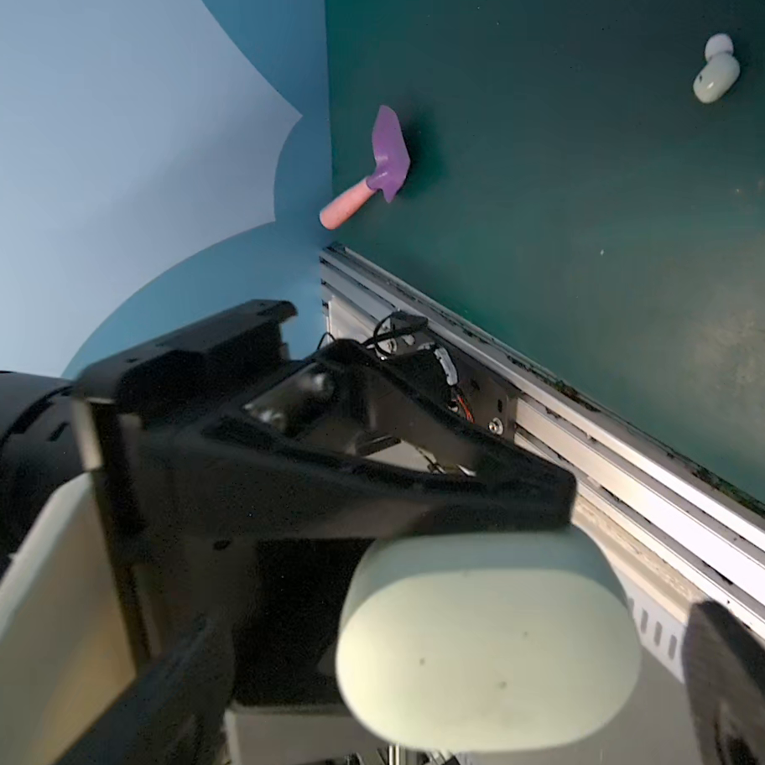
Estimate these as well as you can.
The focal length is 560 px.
In real life, the pale greenish-white charging case @ (485, 637) is about 5.6 centimeters long.
From the purple toy shovel @ (386, 158) to the pale greenish-white charging case @ (485, 637) it is 47.1 centimeters.
Along the camera's viewing axis, the purple toy shovel @ (386, 158) is 52.8 centimeters out.
